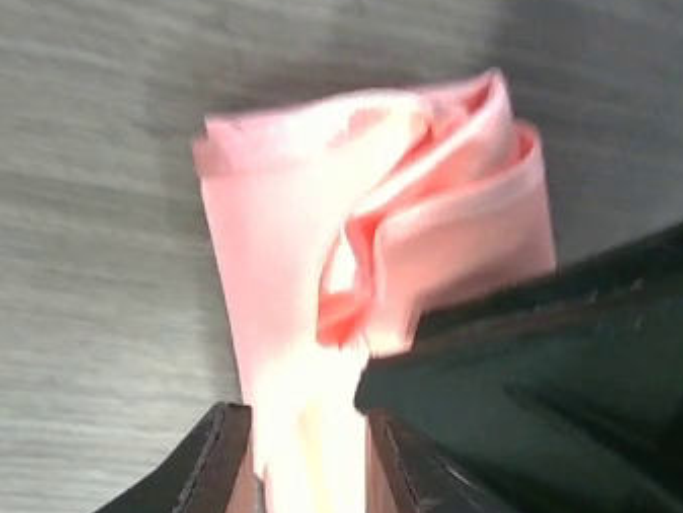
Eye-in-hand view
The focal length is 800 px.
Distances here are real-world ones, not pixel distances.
- Calculate the distance from the point at (x=436, y=507) to the point at (x=29, y=39).
- approx. 13.3 cm
- How far from the camera would you say the point at (x=1, y=74) is?
- approx. 17.0 cm
- Camera-to-point at (x=562, y=422) range?
- approx. 14.6 cm
- The point at (x=641, y=21) — depth?
- approx. 20.9 cm
- Estimate how far from the lens the point at (x=436, y=507) is.
- approx. 9.2 cm
- Which object has the greater depth, the point at (x=195, y=372) or the point at (x=570, y=501)?
- the point at (x=195, y=372)
- What's the depth to the point at (x=29, y=39)?
- approx. 17.0 cm
- Find the distance between the point at (x=195, y=372) and the point at (x=562, y=422).
- approx. 9.5 cm
